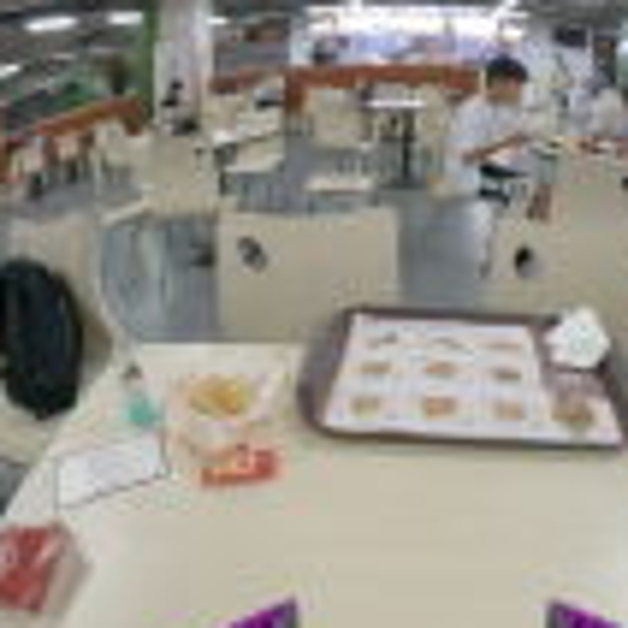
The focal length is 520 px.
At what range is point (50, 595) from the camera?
412mm

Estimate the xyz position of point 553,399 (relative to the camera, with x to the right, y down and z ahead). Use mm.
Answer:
(298, 102, 592)

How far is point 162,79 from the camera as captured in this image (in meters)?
6.183

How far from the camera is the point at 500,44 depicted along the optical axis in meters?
6.457

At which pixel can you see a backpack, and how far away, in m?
(32, 328), 1.109 m

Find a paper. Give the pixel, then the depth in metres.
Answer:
[109,465], 0.575 metres

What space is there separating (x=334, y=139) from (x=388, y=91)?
2.156m

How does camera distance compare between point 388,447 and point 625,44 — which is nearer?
point 388,447

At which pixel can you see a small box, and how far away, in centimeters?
(32,571), 41.0 centimeters

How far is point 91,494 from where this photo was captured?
53.3 cm

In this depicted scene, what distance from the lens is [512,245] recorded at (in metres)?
0.880

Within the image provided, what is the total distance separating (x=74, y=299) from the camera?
125.0 centimetres

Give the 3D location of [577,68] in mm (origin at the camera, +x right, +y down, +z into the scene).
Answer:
(3515, -3837, 6267)

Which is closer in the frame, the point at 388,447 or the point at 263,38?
the point at 388,447

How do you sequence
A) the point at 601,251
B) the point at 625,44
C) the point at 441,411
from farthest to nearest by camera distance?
1. the point at 625,44
2. the point at 601,251
3. the point at 441,411

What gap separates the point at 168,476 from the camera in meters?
0.550

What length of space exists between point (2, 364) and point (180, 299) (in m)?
1.626

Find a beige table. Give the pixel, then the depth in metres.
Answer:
(388, 559), 0.425 metres

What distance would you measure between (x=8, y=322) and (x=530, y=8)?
25.394 feet

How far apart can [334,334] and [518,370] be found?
10.41 inches

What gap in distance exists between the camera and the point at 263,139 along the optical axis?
2.824 metres
